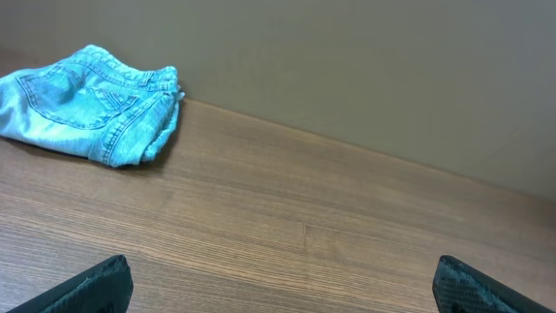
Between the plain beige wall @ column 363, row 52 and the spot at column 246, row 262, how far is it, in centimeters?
Approx. 40.4 centimeters.

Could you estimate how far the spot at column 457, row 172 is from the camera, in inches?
Approx. 25.9 inches.

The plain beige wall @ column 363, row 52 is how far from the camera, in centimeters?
Approx. 53.8 centimeters.

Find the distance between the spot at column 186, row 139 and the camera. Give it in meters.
Approx. 0.473 meters.

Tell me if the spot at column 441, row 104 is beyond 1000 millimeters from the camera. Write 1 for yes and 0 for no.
0

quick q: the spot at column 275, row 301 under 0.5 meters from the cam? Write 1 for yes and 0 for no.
1

